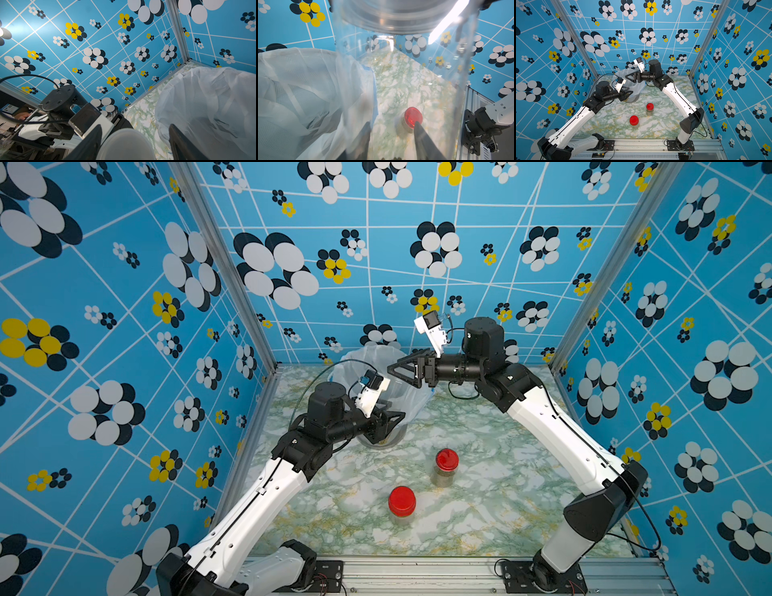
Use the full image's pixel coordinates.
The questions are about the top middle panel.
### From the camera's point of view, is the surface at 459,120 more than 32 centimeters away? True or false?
true

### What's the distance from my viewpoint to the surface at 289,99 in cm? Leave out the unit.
24.0

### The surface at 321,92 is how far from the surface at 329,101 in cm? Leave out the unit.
5.2

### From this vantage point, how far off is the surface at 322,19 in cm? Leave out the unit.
40.6

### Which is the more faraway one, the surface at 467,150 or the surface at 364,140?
surface at 467,150

